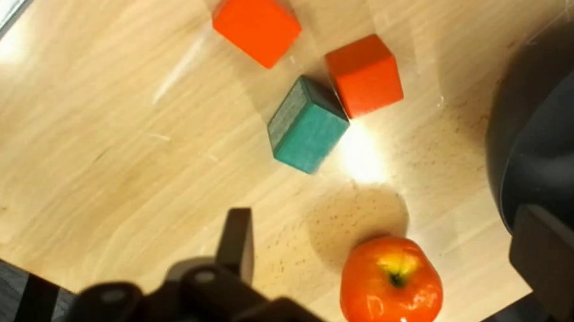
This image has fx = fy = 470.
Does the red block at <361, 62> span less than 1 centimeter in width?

No.

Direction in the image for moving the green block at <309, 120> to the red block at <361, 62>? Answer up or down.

Up.

